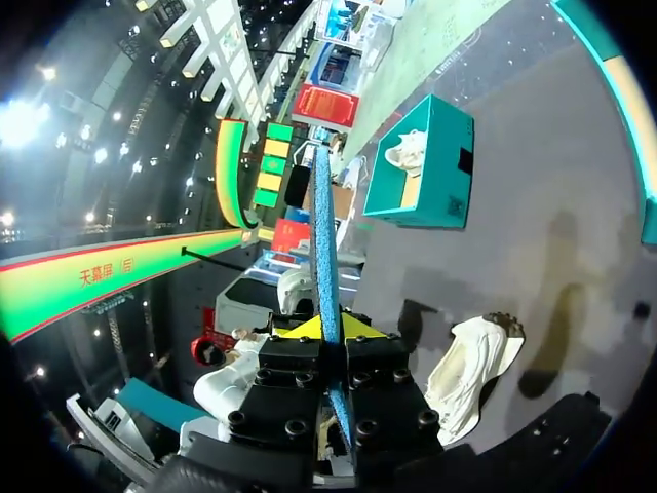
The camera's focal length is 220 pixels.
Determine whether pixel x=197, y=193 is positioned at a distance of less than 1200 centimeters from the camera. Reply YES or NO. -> YES
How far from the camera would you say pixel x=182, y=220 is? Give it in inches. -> Depth: 244.4 inches.
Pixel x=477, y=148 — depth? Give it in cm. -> Close to 40.1 centimeters.
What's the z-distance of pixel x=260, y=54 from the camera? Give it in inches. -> Close to 228.0 inches.
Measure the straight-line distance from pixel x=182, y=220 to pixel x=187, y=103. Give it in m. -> approx 3.913 meters
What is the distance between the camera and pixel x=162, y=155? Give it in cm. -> It's roughly 448.4 centimeters from the lens.
